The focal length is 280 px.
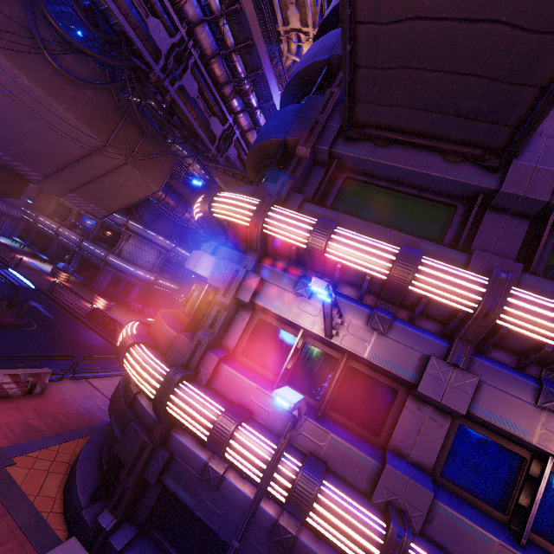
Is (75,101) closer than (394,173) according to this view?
No

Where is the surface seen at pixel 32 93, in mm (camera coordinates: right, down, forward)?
(-10290, -7704, 11656)

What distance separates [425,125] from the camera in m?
6.53

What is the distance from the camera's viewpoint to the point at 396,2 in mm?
4730

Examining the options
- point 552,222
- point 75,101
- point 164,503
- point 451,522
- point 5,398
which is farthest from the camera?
point 75,101

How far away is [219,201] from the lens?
296 inches

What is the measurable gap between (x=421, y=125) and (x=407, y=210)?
2004mm

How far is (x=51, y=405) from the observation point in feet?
35.2

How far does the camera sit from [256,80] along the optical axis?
16125 mm

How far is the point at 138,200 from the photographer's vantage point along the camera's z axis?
18.8m

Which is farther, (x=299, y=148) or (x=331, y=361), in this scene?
(x=299, y=148)

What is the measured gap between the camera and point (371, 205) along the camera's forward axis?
7.66 meters

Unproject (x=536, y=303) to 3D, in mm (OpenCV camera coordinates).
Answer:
(4446, 453, 4750)

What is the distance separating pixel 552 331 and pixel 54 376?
673 inches

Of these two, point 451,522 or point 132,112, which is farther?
point 132,112

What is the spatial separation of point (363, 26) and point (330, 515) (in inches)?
351

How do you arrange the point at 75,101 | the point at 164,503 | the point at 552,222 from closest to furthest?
1. the point at 552,222
2. the point at 164,503
3. the point at 75,101

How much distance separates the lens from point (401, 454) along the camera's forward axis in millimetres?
5727

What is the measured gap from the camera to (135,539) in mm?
6625

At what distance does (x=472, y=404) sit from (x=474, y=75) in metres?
6.22

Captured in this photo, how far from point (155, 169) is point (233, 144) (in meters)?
5.23

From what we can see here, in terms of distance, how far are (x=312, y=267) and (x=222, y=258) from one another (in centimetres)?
244

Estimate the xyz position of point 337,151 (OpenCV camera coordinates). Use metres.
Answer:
(1.65, -3.46, 7.62)
